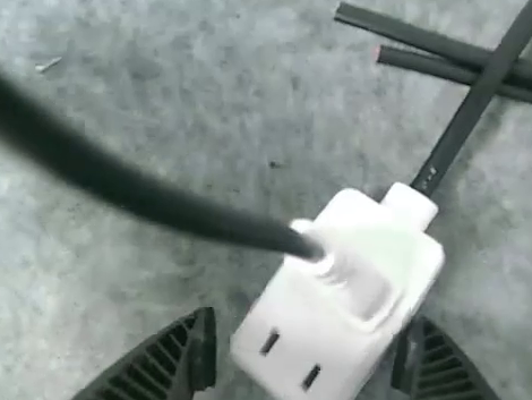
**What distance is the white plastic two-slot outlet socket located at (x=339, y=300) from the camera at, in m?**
approx. 0.114 m

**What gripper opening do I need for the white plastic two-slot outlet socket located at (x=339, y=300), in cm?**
approx. 3.0 cm

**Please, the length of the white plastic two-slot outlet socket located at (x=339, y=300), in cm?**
approx. 6.0 cm

